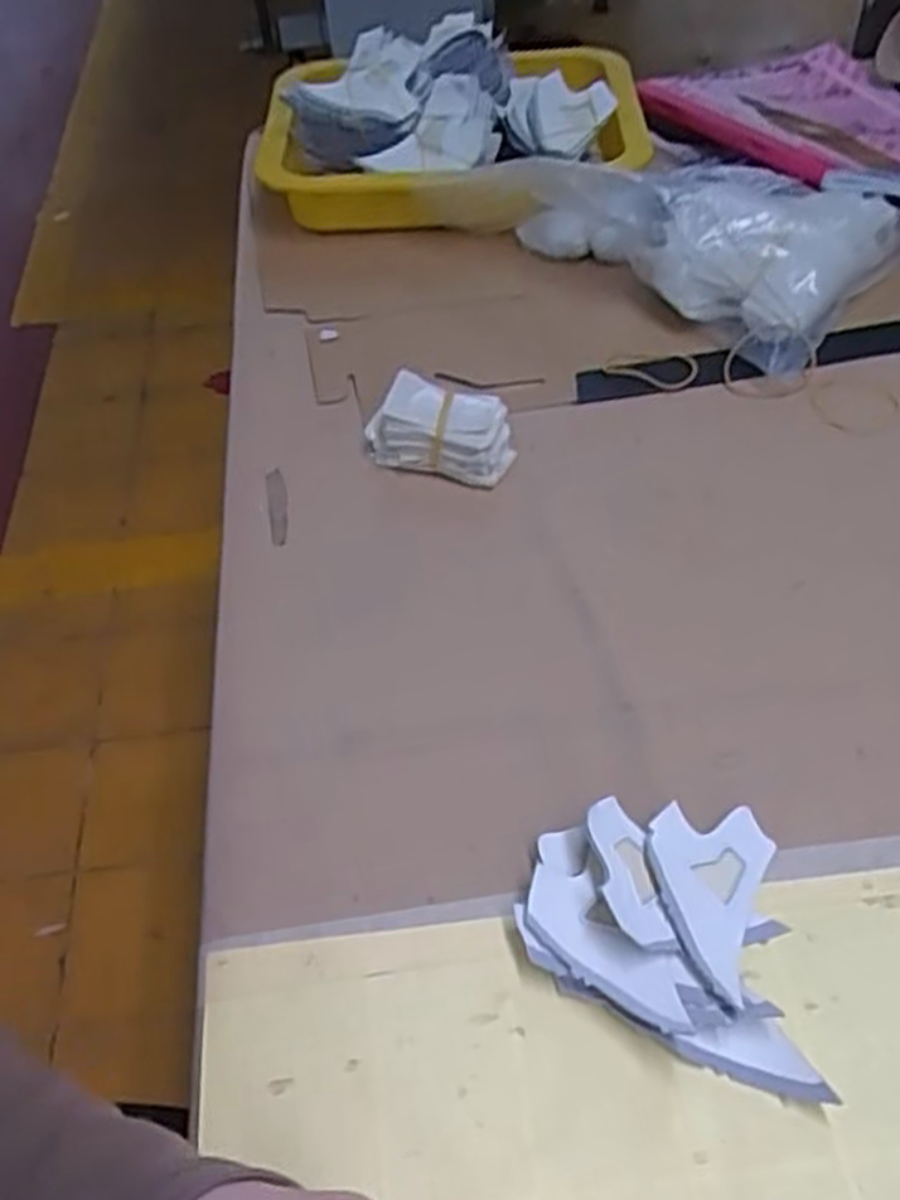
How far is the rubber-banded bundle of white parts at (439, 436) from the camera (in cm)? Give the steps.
Endpoints: (374, 412), (515, 454)
Real span ≈ 7.7 cm
Span in pixels = √((515 - 374)² + (454 - 412)²) = 147 px
Focal length ≈ 990 px
Depth = focal length × real span / span in pixels = 990 × 7.7 / 147 = 51.9 cm
